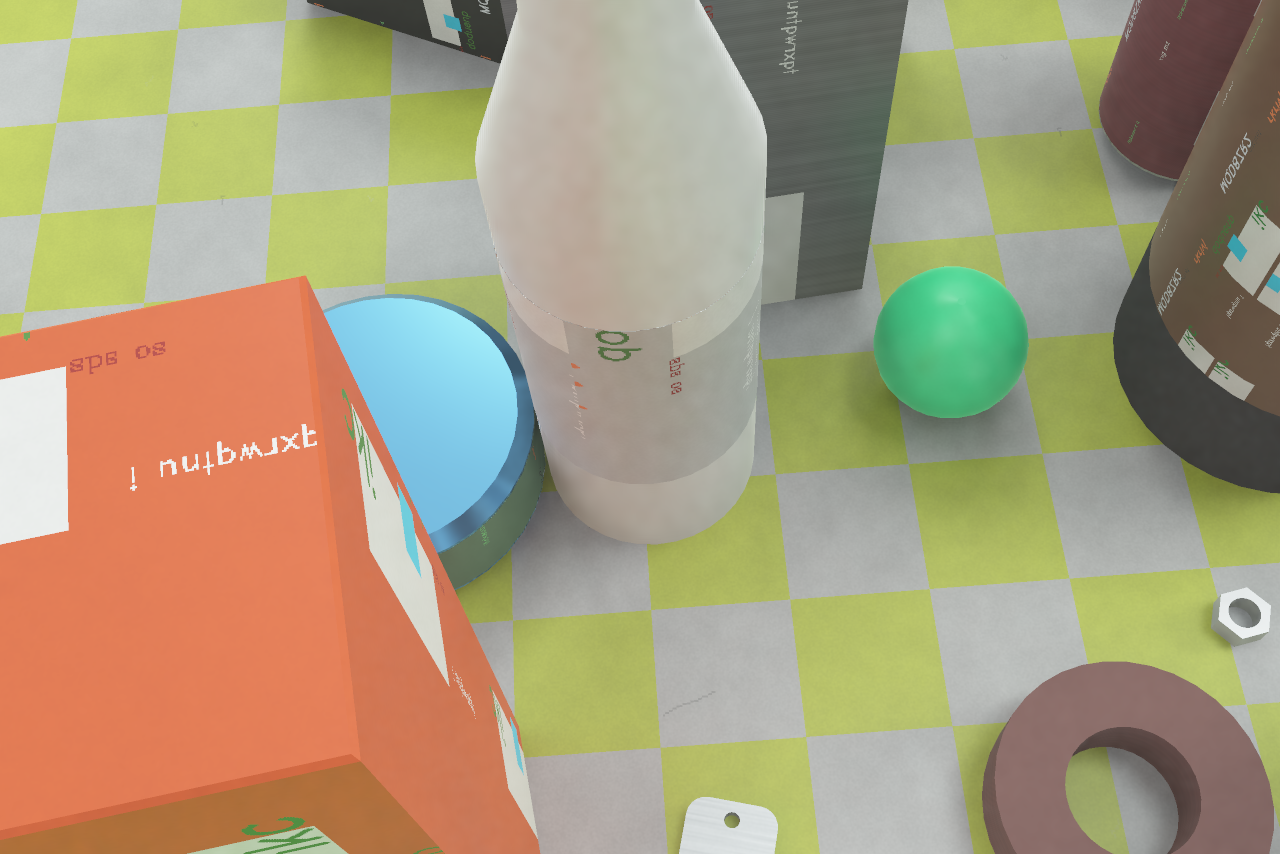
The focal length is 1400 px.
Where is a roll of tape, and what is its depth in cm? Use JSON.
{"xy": [1143, 727], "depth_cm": 34.4}
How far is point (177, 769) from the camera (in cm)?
15.1
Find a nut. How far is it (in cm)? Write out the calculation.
Pixel: (1247, 604)
Edge pixels: (1225, 638), (1257, 595)
Size in pixels = sqrt((1257 - 1225)^2 + (638 - 595)^2) = 54 px
True size ≈ 1.5 cm
Distance from the camera = focal length * true size / size in pixels = 1400 * 1.5 / 54 = 38.9 cm
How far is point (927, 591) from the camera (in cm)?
38.4
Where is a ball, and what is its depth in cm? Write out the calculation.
Pixel: (951, 342)
Edge pixels: (873, 342), (1028, 342)
Size in pixels = 1028 - 873 = 155 px
True size ≈ 4.2 cm
Distance from the camera = focal length * true size / size in pixels = 1400 * 4.2 / 155 = 37.9 cm
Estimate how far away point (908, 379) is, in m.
0.383
